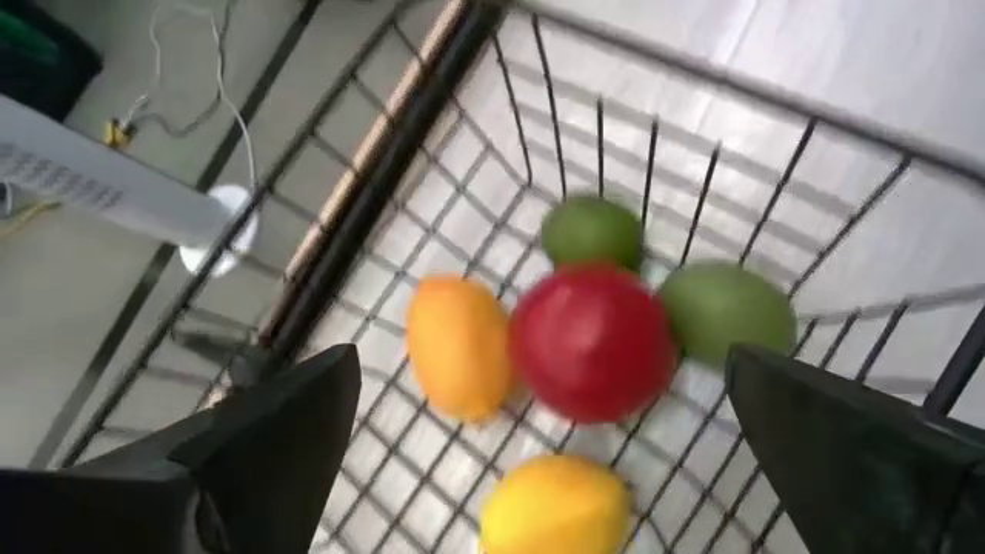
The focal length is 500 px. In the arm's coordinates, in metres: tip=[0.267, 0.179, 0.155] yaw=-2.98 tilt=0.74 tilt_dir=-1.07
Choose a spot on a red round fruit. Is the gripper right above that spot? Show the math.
Red round fruit: pixel (593, 342)
Going straight down, the gripper lands at: (598, 409)
Gap right in the picture ≈ 0.001 m
Gap up in the picture ≈ 0.025 m
Picture right, in the arm's axes = (cos(yaw), sin(yaw)) = (cos(-2.98), sin(-2.98)) = (-0.987, -0.161)
Picture up, in the arm's axes = (-sin(yaw), cos(yaw)) = (0.161, -0.987)
Move = gap right × picture right + gap up × picture up = 0.001 × (-0.987, -0.161) + 0.025 × (0.161, -0.987) = (0.003, -0.025) m
Target = tip + move = (0.267, 0.179) + (0.003, -0.025) = (0.270, 0.154) m
Length of the move = √(0.003² + (-0.025)²) = 0.025 m
Lined up (within 0.02 m)? 0.025 ≥ 0.02, so no
